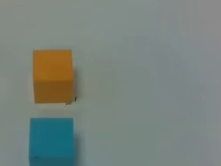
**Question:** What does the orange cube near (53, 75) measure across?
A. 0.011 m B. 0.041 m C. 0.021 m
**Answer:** B

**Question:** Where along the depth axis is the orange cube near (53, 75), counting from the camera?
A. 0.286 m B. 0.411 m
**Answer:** B

